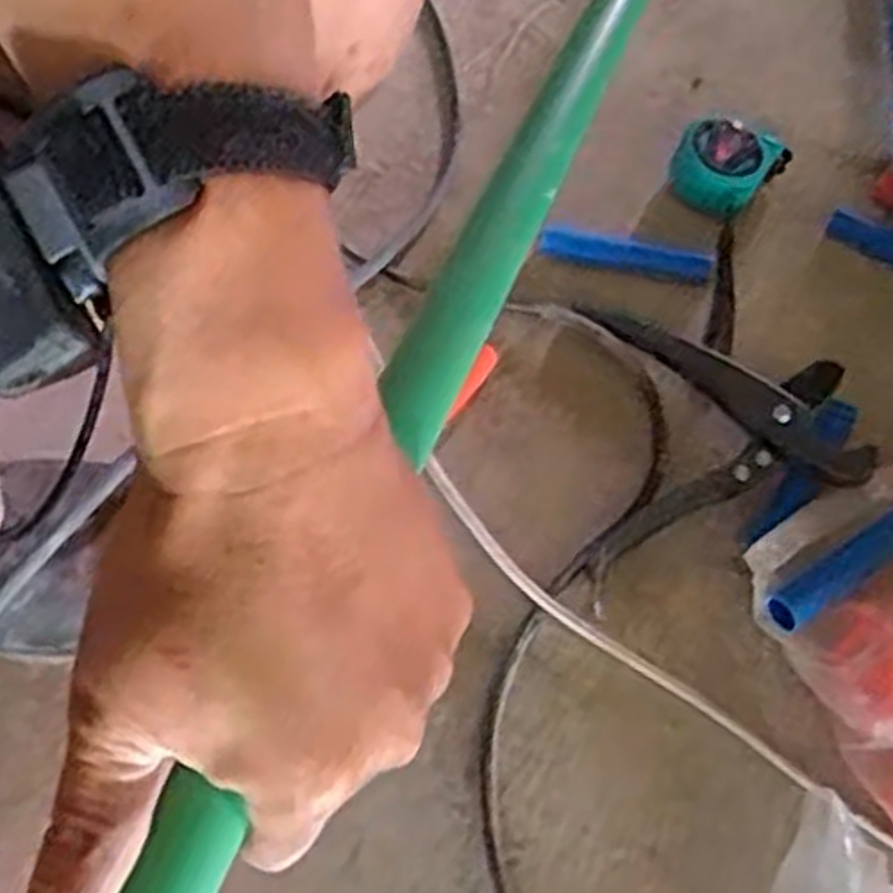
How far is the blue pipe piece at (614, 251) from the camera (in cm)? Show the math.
Edges: (537, 239), (713, 270)
True size: about 11.1 cm
Apparent size = sqrt((713 - 537)^2 + (270 - 239)^2) = 179 px
Focal length: about 1100 px
Depth = focal length * true size / apparent size = 1100 * 11.1 / 179 = 68.2 cm
